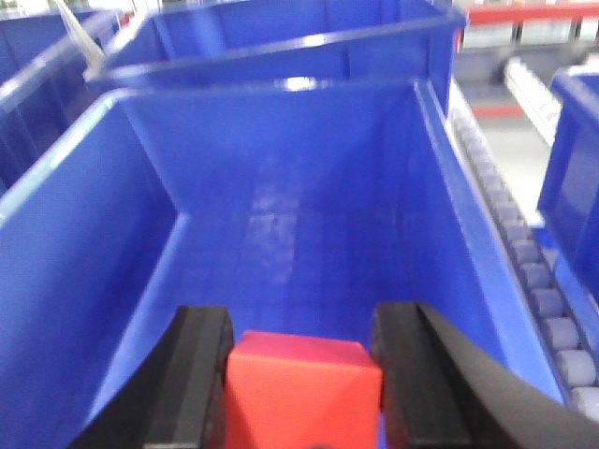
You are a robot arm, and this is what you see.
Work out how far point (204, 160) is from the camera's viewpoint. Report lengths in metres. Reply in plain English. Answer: 0.558 m from the camera.
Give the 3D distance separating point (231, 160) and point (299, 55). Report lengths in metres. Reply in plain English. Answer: Straight line: 0.157 m.
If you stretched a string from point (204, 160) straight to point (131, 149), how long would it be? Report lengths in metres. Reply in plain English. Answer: The distance is about 0.083 m.
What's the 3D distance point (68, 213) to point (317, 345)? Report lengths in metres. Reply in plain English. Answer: Approximately 0.372 m.
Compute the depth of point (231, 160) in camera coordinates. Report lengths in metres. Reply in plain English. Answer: Estimated at 0.555 m.
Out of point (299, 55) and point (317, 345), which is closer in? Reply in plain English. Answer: Point (317, 345), by the look of it.
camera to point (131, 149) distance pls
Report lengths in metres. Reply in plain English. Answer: Depth: 0.532 m.
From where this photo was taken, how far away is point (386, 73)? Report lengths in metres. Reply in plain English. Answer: I'd say 0.602 m.
